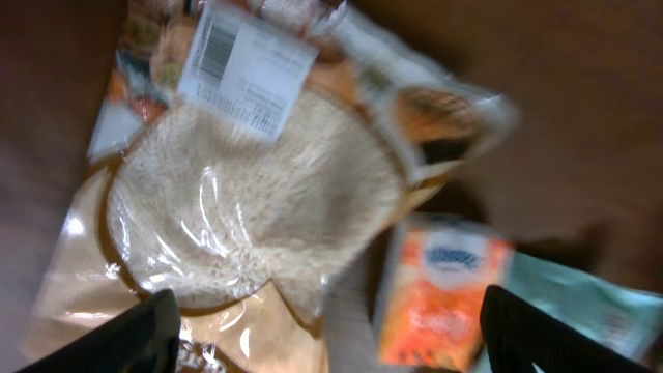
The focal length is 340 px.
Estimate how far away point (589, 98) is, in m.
0.158
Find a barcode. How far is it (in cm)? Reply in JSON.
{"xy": [222, 37], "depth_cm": 13.4}
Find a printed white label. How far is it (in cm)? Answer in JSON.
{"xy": [250, 62], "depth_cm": 13.6}
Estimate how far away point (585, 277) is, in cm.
16.8
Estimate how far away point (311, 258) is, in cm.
14.3
